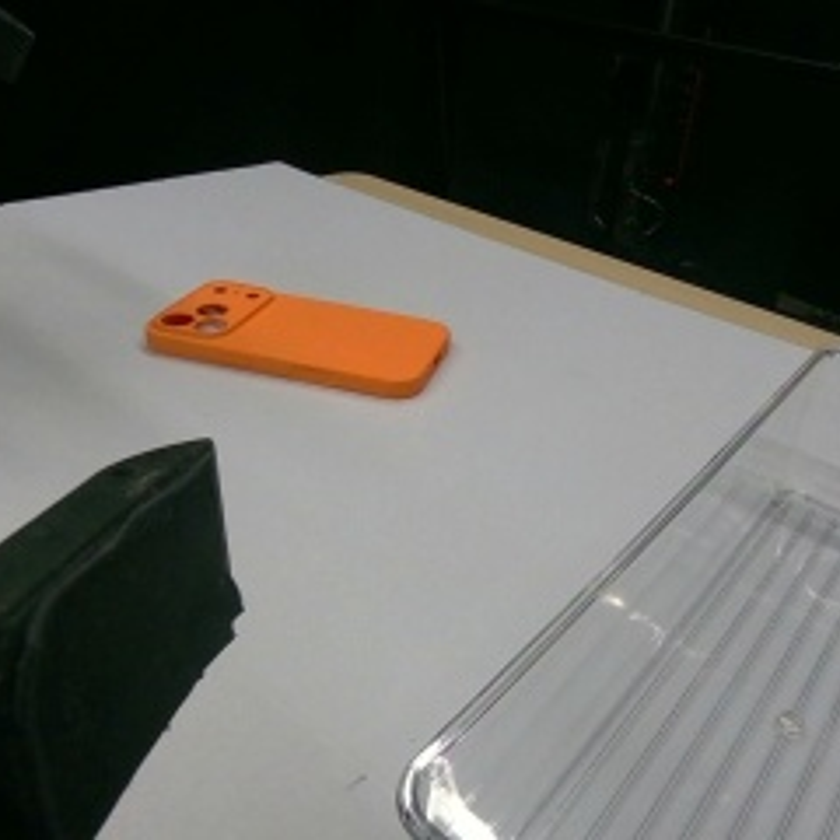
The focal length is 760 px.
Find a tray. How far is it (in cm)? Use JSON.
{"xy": [757, 694], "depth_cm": 24.5}
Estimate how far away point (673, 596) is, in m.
0.280
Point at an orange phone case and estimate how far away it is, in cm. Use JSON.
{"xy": [327, 341], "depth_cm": 40.0}
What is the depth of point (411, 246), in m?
0.562
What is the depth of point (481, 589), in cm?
27.5
